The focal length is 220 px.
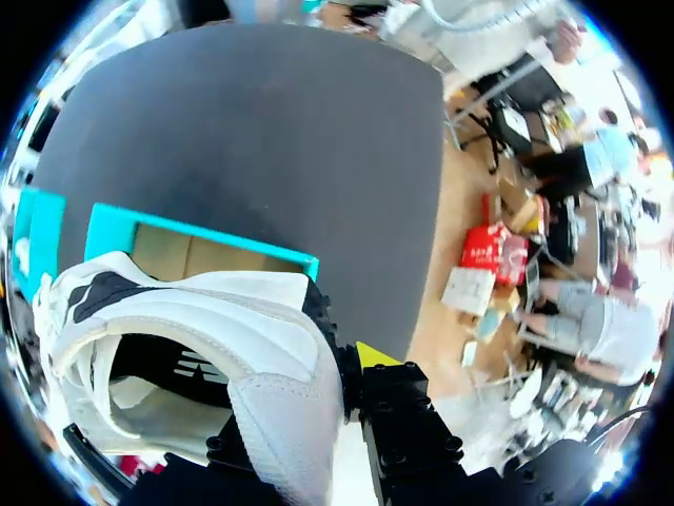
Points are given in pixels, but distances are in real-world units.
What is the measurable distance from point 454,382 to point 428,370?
340mm

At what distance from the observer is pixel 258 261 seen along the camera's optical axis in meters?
0.358

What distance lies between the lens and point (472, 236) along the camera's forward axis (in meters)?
1.233

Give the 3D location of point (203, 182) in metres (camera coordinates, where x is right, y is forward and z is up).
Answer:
(-0.243, 0.343, 0.139)

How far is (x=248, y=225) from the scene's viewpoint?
14.18 inches

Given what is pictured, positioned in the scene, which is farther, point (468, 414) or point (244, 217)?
point (468, 414)

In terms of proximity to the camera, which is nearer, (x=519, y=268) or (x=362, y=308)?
(x=362, y=308)

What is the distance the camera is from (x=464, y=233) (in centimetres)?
131.5

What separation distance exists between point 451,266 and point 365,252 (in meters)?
1.127

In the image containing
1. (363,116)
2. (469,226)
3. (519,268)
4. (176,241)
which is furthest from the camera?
(469,226)

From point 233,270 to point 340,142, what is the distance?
307mm

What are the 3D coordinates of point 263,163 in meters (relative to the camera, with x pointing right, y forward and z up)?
(-0.130, 0.364, 0.170)

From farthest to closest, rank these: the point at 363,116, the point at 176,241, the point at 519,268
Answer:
the point at 519,268
the point at 363,116
the point at 176,241

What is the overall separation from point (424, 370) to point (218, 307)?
5.056ft

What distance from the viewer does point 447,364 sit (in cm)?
130.0

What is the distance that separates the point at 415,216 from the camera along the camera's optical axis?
0.417 m

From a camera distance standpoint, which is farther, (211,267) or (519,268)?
(519,268)

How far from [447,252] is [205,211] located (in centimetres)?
132.5

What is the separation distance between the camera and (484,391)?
4.630 feet

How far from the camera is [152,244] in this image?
31.8cm

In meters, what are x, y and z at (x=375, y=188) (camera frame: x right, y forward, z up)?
(0.076, 0.402, 0.132)

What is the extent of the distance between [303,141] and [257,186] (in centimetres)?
12.1

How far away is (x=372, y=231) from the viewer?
400 mm
